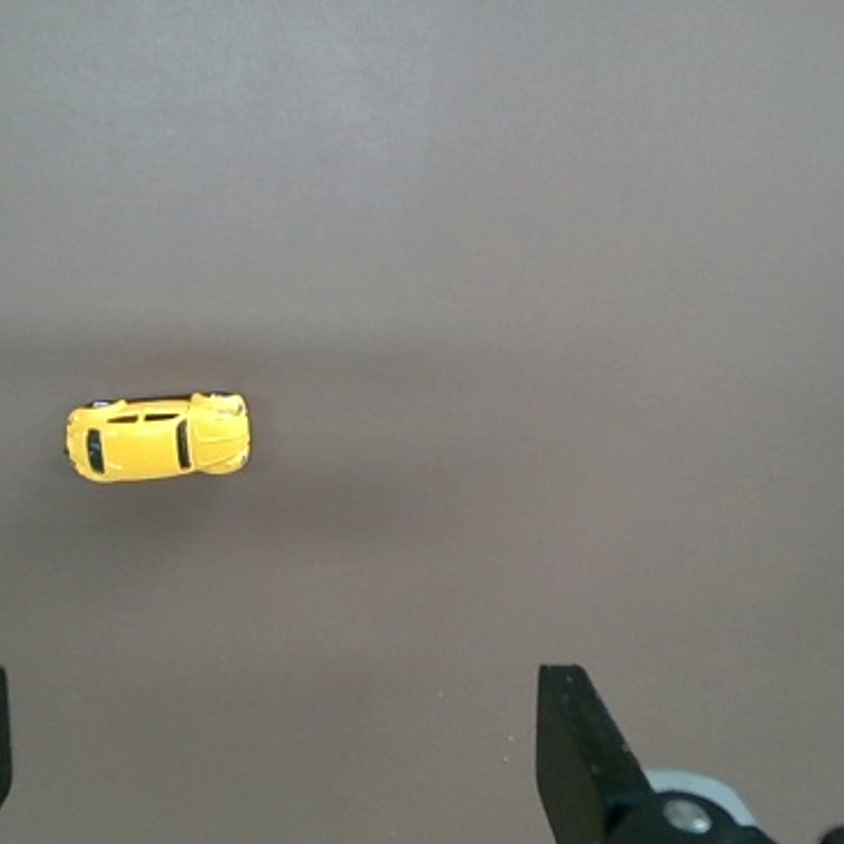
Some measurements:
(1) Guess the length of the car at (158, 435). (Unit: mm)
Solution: approx. 106 mm
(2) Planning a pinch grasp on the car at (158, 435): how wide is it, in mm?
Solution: approx. 46 mm
